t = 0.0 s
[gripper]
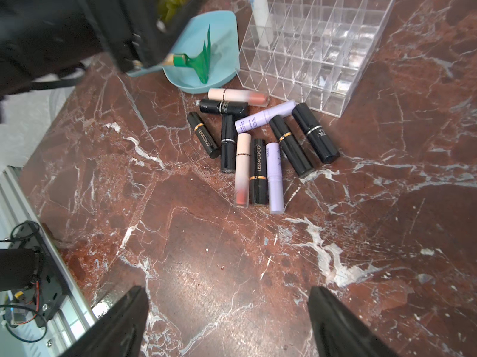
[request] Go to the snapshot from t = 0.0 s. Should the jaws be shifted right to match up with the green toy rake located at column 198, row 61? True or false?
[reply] False.
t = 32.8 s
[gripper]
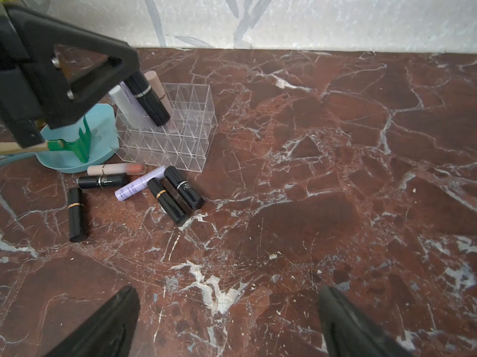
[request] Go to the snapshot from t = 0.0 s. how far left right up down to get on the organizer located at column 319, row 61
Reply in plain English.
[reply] Needs 113 millimetres to the right and 99 millimetres up to point at the organizer located at column 319, row 61.
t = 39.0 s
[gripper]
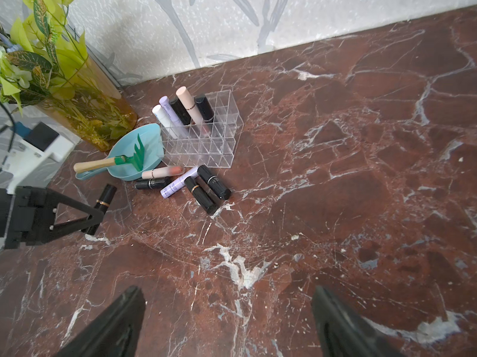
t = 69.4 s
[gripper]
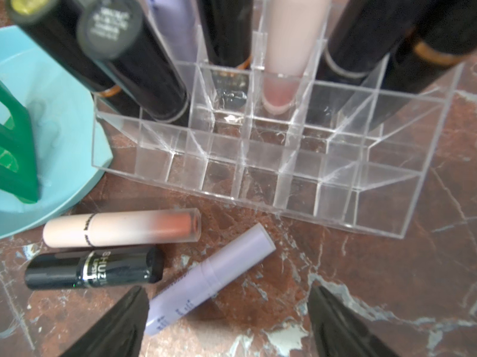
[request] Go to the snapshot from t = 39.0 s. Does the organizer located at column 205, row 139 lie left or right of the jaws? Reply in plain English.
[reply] Should be left.
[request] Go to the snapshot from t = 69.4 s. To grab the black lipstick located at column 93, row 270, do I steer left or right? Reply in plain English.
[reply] Easy: left.
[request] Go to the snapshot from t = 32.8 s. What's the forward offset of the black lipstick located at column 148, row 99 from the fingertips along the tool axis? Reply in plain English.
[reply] Roughly 157 millimetres.
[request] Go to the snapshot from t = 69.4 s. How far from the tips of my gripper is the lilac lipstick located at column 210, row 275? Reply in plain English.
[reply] Estimated at 16 millimetres.
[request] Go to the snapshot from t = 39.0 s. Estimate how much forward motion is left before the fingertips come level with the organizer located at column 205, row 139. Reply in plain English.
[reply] Something like 300 millimetres.
